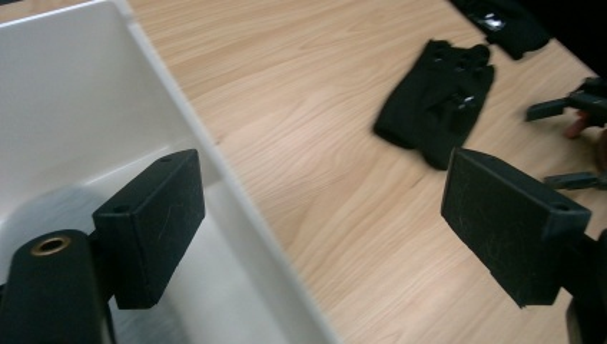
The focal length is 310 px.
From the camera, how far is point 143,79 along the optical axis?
8.38 inches

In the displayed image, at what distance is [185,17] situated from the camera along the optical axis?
0.35 metres

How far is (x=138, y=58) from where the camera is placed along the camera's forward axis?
0.635 ft

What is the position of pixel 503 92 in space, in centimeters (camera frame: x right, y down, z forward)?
(26.3, -10.5, 40.6)

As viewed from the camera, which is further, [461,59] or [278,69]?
[461,59]

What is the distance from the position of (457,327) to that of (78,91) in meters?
0.34

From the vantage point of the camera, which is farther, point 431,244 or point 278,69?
point 278,69

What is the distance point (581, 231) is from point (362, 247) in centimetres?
22.4

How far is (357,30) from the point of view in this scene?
39.9cm

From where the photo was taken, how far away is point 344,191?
0.992ft

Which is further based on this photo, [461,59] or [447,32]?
[447,32]

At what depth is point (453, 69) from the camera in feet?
1.25

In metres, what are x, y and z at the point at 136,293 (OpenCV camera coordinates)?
(-0.039, 0.028, 0.071)

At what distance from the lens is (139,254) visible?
69 millimetres

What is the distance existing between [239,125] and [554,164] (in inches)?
14.72

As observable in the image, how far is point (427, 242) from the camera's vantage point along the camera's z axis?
0.972 feet

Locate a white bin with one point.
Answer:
(215,165)

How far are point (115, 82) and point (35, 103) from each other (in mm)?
46
